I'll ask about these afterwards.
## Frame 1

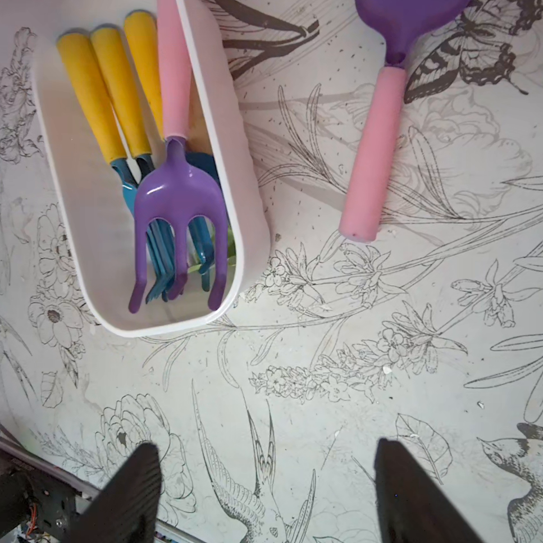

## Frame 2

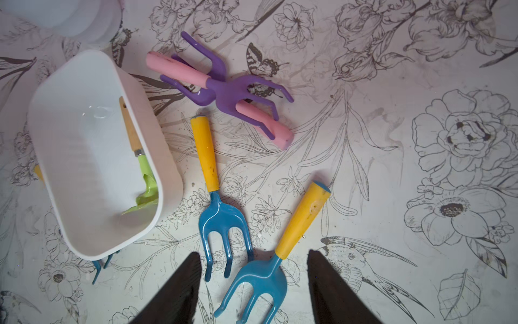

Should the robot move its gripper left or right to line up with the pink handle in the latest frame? left
